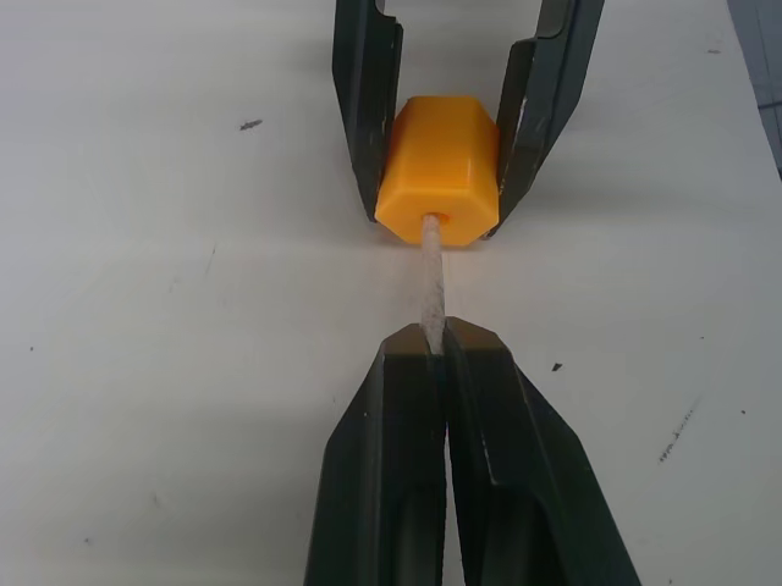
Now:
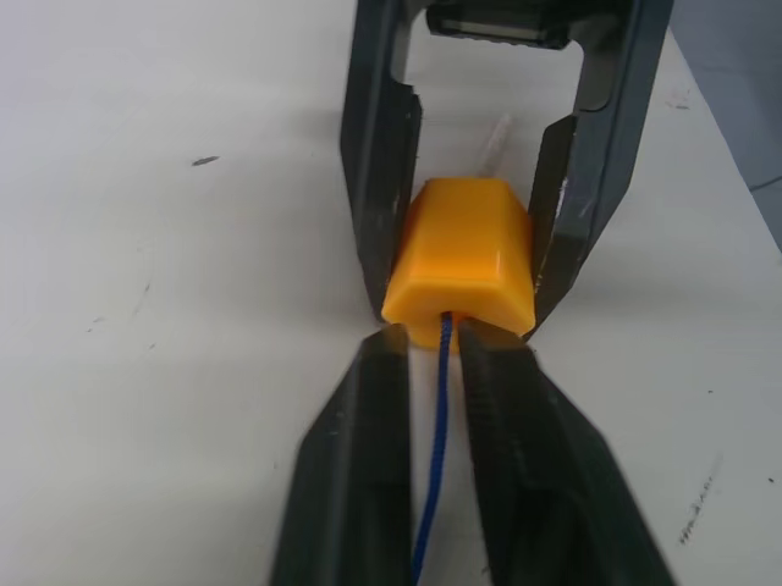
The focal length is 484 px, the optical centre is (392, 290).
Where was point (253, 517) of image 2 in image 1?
[311, 440]
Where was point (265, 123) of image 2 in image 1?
[297, 83]
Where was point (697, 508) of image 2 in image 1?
[676, 434]
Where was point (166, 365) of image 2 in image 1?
[230, 318]
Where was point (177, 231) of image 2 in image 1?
[226, 196]
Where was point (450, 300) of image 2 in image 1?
moved
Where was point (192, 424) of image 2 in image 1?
[256, 367]
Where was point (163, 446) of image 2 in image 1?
[234, 385]
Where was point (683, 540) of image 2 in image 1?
[662, 458]
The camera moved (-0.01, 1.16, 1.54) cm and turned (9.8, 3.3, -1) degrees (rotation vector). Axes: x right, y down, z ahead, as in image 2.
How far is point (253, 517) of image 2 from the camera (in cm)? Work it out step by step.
In image 1: (311, 440)
Lens distortion: small
With the camera's turn undone = (311, 440) rotated by (-9.8, -3.3, 1) degrees = (271, 537)
Shift in y = 537 - 517 = 20 px
Pixels from centre = 537 - 290 = 247 px
Depth = (focal length · move down - pixels from centre · move ahead) / shift = (484 · 1.16 - 247 · 1.54) / 20 = (561.44 - 380.38) / 20 = 181.06 / 20 = 9.1 cm
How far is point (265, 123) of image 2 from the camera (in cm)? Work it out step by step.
In image 1: (297, 83)
Lens distortion: small
With the camera's turn undone = (297, 83) rotated by (-9.8, -3.3, 1) degrees = (277, 171)
Shift in y = 171 - 123 = 48 px
Pixels from centre = 171 - 290 = -119 px
Depth = (focal length · move down - pixels from centre · move ahead) / shift = (484 · 1.16 - (-119) · 1.54) / 48 = (561.44 - (-183.26)) / 48 = 744.7 / 48 = 15.5 cm
